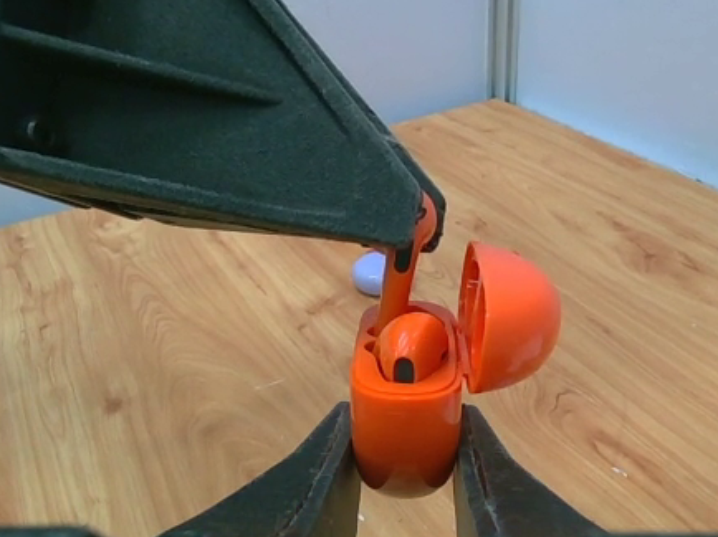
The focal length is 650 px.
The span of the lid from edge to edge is 0.02 m.
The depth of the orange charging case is 0.11 m.
